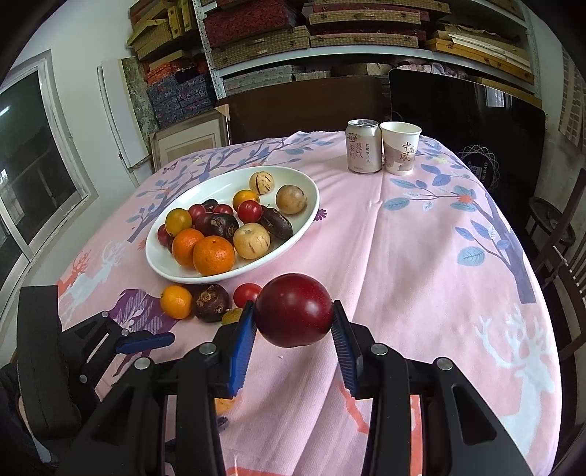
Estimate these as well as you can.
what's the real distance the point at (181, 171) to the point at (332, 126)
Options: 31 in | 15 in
31 in

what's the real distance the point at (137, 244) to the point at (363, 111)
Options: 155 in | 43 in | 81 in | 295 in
43 in

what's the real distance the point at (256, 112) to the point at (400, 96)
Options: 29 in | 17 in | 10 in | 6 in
29 in

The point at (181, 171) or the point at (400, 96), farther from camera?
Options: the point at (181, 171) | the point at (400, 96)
the point at (400, 96)

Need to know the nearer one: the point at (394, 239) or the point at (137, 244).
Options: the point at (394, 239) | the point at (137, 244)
the point at (394, 239)

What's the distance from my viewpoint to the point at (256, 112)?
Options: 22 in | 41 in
41 in

